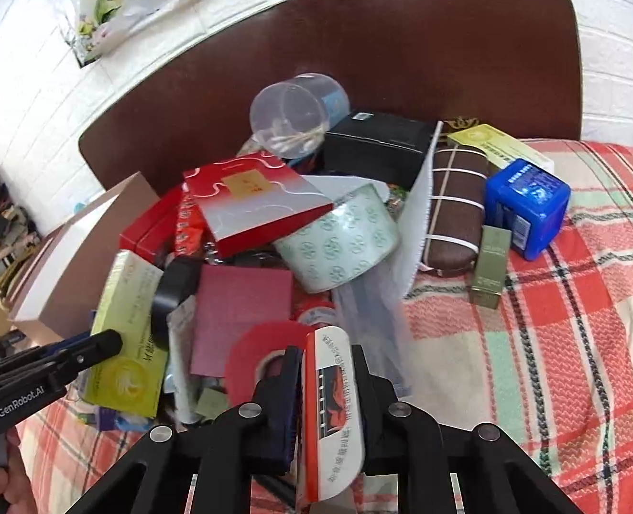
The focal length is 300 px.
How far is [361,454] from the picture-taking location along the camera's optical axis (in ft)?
0.195

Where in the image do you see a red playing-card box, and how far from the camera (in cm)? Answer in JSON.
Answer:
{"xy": [332, 410], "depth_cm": 7.2}

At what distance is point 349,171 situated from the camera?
29.6cm

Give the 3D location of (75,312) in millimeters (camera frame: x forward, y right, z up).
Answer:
(249, -277, -57)

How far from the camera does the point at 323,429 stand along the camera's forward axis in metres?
0.067

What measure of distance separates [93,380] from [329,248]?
191 millimetres

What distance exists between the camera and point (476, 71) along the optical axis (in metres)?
0.263

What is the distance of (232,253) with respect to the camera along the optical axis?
0.212 metres

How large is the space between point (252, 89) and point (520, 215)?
1.121 feet

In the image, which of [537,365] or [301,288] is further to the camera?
[301,288]

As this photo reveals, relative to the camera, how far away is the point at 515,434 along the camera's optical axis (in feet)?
0.385

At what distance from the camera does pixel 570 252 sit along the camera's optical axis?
17.5 centimetres

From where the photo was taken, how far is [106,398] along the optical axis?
0.150 meters

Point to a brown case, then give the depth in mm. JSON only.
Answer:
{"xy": [454, 214], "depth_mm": 202}

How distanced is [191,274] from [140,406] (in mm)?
109

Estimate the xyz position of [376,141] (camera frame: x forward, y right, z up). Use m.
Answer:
(0.262, 0.056, 0.111)

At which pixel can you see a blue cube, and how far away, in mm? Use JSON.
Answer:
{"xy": [529, 205], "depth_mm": 162}

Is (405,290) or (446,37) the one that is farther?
(446,37)

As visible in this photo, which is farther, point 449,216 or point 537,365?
point 449,216

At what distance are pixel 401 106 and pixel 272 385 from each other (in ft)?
1.152
